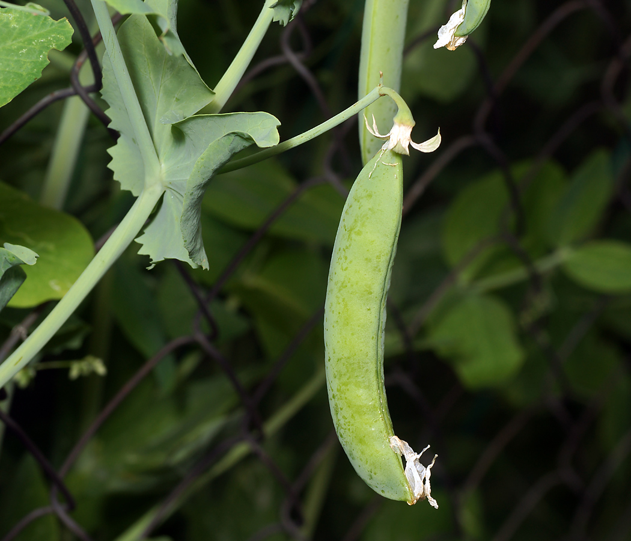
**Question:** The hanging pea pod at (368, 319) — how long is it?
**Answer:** 81mm

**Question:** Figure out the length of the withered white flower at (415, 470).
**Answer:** 17mm

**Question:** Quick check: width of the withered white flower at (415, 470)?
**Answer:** 8mm

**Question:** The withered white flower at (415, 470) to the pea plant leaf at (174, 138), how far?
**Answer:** 88mm

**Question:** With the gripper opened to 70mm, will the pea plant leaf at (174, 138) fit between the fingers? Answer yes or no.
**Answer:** yes

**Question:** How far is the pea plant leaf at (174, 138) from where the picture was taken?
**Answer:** 194mm

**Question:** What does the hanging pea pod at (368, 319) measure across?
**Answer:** 12mm

